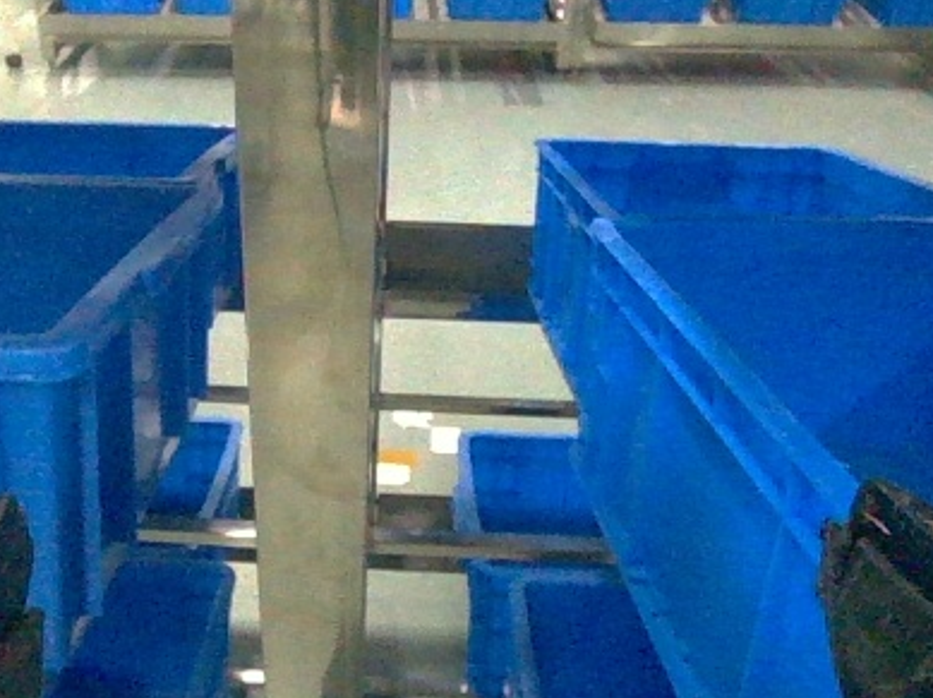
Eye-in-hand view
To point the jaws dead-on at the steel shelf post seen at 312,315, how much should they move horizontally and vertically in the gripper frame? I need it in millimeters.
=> To line the gripper up with the steel shelf post seen at 312,315 in its own frame, it should move 19 millimeters left and 72 millimeters down.
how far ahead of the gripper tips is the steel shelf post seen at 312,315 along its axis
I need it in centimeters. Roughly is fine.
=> Still 17 centimeters.
